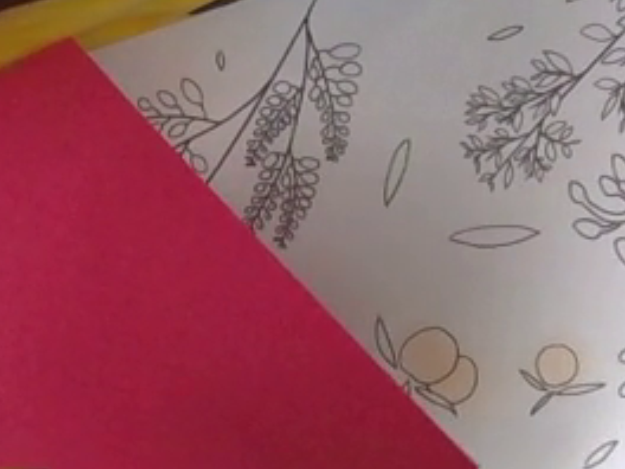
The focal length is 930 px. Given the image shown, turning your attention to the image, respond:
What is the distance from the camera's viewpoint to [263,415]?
131mm

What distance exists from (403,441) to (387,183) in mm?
40

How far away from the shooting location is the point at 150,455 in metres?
0.131

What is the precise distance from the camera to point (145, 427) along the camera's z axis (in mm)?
131

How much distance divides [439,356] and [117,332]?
0.167 feet

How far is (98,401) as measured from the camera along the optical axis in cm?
13.0

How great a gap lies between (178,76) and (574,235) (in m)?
0.068

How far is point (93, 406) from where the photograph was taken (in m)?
0.130

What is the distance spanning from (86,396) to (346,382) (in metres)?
0.036

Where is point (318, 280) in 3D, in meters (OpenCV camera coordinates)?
(0.001, 0.007, 0.148)

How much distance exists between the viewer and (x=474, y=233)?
0.147m

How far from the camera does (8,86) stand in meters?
0.127

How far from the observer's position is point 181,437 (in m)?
0.131

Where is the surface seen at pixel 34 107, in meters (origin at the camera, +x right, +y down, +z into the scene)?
(-0.038, -0.018, 0.127)

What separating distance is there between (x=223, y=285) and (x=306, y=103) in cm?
3.5

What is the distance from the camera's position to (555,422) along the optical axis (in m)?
0.148

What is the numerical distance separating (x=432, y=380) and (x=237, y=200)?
1.66 inches

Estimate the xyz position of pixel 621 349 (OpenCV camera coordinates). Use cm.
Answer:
(5.0, 1.8, 14.7)
